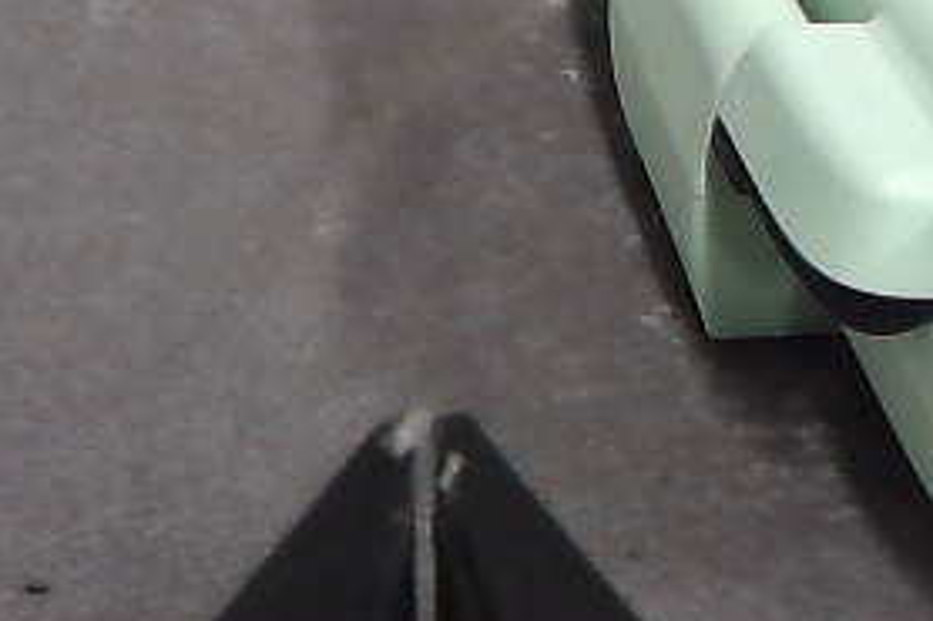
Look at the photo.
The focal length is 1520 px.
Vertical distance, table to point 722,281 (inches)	0.7
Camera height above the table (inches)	8.2
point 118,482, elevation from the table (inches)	0.0
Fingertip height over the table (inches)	4.5
